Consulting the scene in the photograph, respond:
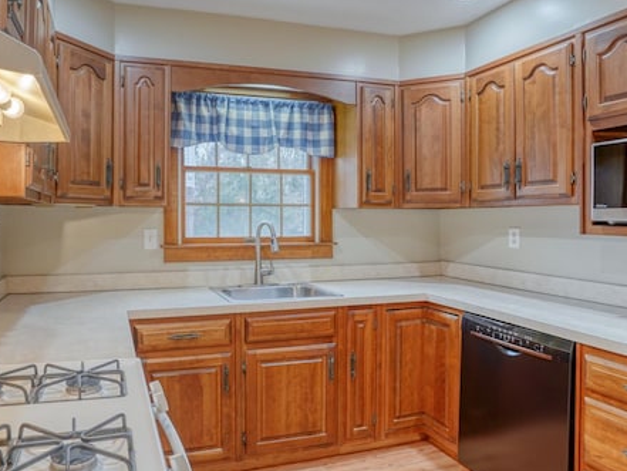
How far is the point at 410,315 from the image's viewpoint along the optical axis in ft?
9.13

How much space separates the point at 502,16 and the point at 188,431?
267 centimetres

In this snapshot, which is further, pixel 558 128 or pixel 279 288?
pixel 279 288

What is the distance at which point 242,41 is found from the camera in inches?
112

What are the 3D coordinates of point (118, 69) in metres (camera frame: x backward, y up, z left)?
(-2.54, 0.86, 1.01)

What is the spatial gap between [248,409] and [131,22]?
6.84 feet

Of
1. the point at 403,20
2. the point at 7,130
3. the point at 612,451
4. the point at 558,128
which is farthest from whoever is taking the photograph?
the point at 403,20

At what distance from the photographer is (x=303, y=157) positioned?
10.9 ft

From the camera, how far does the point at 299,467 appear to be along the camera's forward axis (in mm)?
2603

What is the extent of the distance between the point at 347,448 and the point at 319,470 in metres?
0.21

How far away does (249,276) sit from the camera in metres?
3.08

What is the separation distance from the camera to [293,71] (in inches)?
116

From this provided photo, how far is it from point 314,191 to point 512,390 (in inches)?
65.1

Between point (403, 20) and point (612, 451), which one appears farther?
point (403, 20)

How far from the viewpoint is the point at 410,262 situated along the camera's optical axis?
3517 mm

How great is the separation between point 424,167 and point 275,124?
0.93 meters

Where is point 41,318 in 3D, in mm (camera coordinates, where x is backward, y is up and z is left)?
(-2026, -337, 1110)

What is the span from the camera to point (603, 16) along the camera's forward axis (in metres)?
2.24

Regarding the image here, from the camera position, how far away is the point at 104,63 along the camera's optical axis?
2482mm

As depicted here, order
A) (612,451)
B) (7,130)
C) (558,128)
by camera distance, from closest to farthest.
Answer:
(7,130)
(612,451)
(558,128)

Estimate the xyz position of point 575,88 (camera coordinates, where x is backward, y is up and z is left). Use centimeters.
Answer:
(-233, 65, -115)

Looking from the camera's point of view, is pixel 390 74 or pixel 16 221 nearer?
pixel 16 221

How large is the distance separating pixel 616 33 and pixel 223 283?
7.42ft
